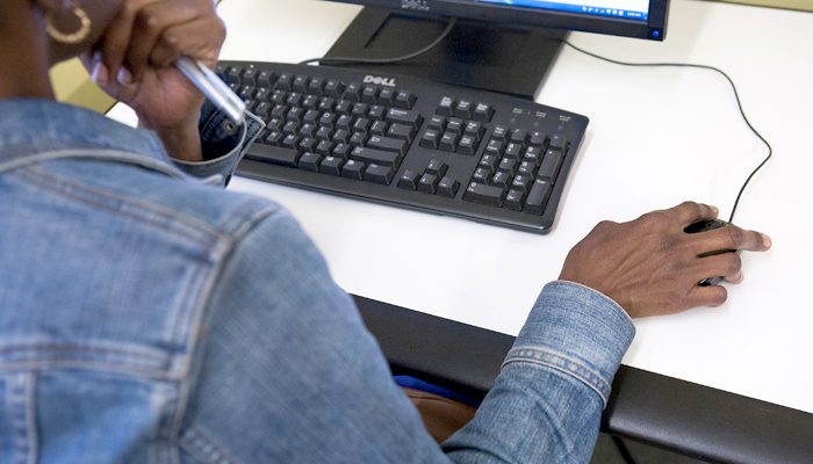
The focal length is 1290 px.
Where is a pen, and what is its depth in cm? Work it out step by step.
Position in the image: (213, 88)
Edges: (180, 57), (244, 118)
Size in pixels = √((244 - 180)² + (118 - 57)²) = 88 px
Real size ≈ 8.4 cm
Depth = focal length · real size / size in pixels = 1290 · 8.4 / 88 = 123.1 cm
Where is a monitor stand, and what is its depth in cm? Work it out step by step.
Position in the image: (454, 53)
Edges: (340, 37), (552, 63)
Size in pixels = √((552 - 340)² + (63 - 37)²) = 214 px
Real size ≈ 24.8 cm
Depth = focal length · real size / size in pixels = 1290 · 24.8 / 214 = 149.5 cm
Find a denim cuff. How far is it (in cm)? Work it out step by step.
Position in the image: (575, 335)
Edges: (526, 320), (626, 349)
Size in pixels = √((626 - 526)² + (349 - 320)²) = 104 px
Real size ≈ 9.5 cm
Depth = focal length · real size / size in pixels = 1290 · 9.5 / 104 = 117.8 cm
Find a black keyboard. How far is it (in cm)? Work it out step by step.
Position in the image: (407, 142)
Edges: (218, 72), (567, 173)
Size in pixels = √((567 - 218)² + (173 - 72)²) = 363 px
Real size ≈ 38.4 cm
Depth = focal length · real size / size in pixels = 1290 · 38.4 / 363 = 136.5 cm
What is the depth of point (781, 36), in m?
1.447
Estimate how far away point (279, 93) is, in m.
1.450
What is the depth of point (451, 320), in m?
1.241
